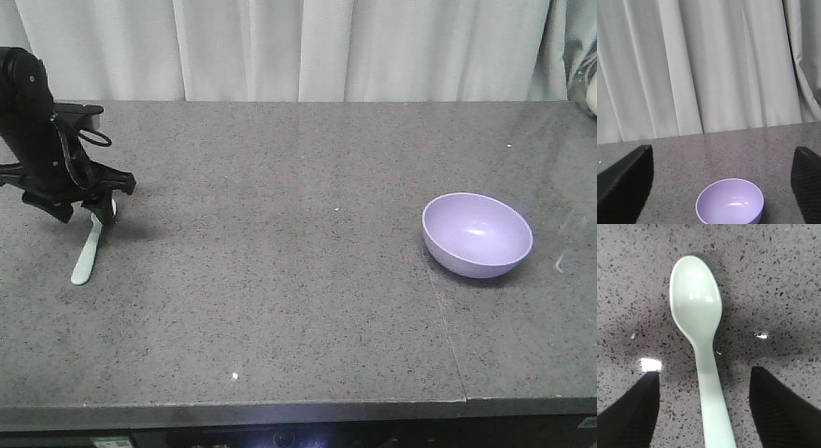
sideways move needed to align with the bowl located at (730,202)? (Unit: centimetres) 1.6 cm right.
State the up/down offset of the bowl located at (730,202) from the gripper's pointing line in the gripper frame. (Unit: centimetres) 30.9 cm down.
